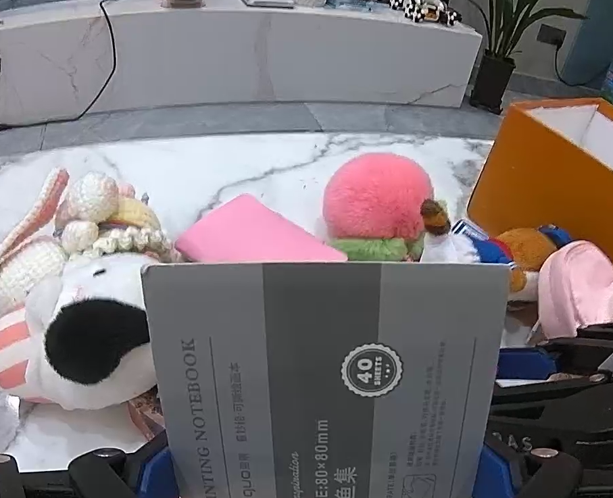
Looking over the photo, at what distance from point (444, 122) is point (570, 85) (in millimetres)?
1088

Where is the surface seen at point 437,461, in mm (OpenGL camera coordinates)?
(30, -49, -107)

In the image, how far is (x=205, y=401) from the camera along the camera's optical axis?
105mm

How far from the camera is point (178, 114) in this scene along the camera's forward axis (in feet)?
4.639

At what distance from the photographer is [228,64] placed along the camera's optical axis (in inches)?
55.83

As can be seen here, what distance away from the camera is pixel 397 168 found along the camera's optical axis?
0.360m

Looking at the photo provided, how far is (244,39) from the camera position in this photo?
4.543 feet

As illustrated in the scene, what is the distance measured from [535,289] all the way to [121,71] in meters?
1.323

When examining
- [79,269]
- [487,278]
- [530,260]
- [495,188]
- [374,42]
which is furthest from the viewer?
[374,42]

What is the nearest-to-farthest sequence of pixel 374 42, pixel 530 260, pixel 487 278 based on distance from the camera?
pixel 487 278
pixel 530 260
pixel 374 42

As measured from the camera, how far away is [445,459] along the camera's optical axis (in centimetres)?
10.7

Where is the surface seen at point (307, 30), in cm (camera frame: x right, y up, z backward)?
(-0.1, 66.3, -142.6)

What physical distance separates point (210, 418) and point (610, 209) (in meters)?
0.344

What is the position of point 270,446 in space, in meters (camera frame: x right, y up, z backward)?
(-0.008, -0.044, -0.107)

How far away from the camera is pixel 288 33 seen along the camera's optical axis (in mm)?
1415

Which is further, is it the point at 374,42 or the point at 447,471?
the point at 374,42

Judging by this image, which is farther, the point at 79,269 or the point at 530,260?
the point at 530,260

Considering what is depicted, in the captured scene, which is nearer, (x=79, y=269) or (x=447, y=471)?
(x=447, y=471)

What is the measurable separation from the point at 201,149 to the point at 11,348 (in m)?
0.298

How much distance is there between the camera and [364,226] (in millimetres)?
350

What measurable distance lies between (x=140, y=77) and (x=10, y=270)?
1.244 metres

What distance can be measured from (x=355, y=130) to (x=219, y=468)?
4.743ft

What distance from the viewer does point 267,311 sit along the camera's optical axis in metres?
0.101
